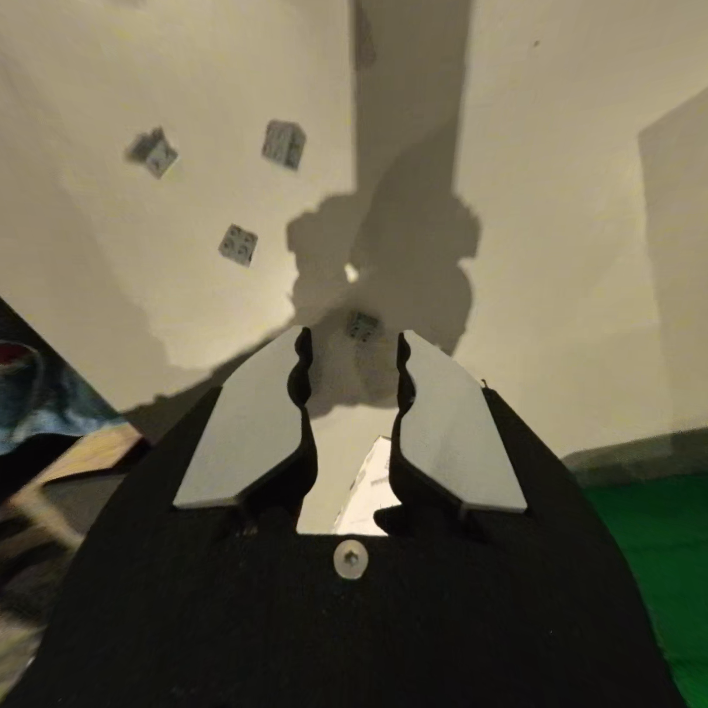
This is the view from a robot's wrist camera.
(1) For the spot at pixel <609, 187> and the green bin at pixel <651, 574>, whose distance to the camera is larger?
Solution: green bin at pixel <651, 574>
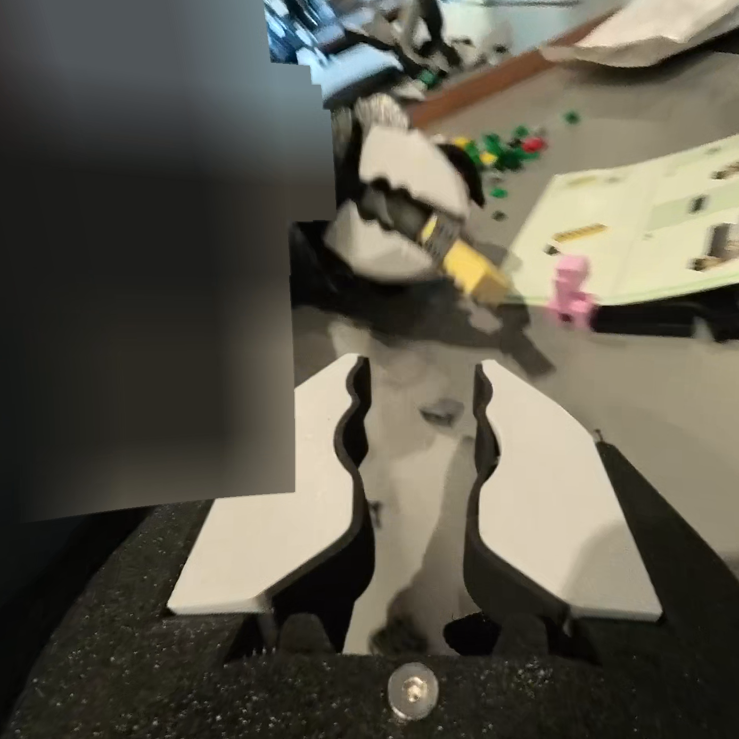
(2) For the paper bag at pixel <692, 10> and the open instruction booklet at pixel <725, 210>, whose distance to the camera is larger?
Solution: paper bag
